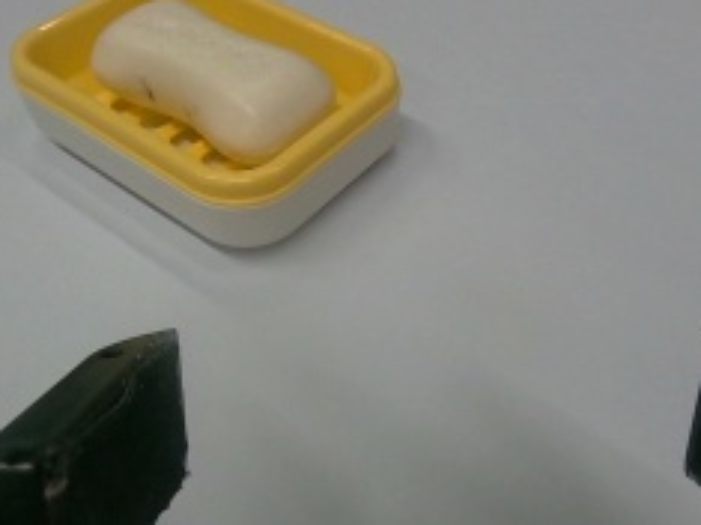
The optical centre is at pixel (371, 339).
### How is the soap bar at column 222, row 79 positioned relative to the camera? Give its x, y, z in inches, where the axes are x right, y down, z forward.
[-2.0, -3.5, 8.6]

